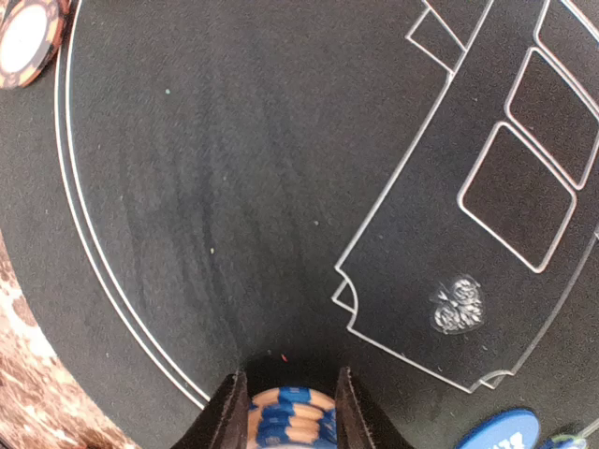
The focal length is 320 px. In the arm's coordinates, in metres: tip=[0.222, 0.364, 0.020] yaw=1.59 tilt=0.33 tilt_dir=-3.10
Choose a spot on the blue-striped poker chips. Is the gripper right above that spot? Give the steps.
Blue-striped poker chips: pixel (285, 419)
Where the gripper would land: (292, 383)
Gap right in the image ≈ -0.002 m
Gap up in the image ≈ -0.010 m
Image right, in the arm's axes = (cos(yaw), sin(yaw)) = (cos(1.59), sin(1.59)) = (-0.019, 1.000)
Image up, in the arm's axes = (-sin(yaw), cos(yaw)) = (-1.000, -0.019)
Move = gap right × image right + gap up × image up = -0.002 × (-0.019, 1.000) + (-0.010) × (-1.000, -0.019) = (0.010, -0.002) m
Target = tip + move = (0.222, 0.364) + (0.010, -0.002) = (0.232, 0.362) m
Length of the move = √(0.010² + (-0.002)²) = 0.010 m
Lined up (within 0.02 m)? 0.010 < 0.02, so yes
